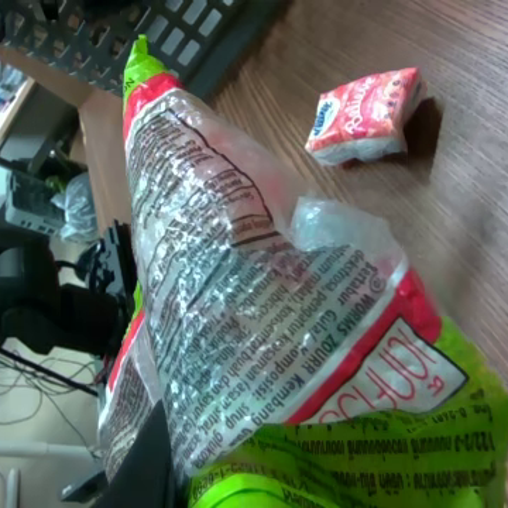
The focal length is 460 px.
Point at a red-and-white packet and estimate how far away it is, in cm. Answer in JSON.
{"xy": [366, 107], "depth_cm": 29.3}
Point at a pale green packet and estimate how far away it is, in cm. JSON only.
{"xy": [391, 459], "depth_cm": 8.0}
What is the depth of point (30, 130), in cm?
241.6
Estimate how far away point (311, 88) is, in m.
0.397
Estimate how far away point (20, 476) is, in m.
2.511
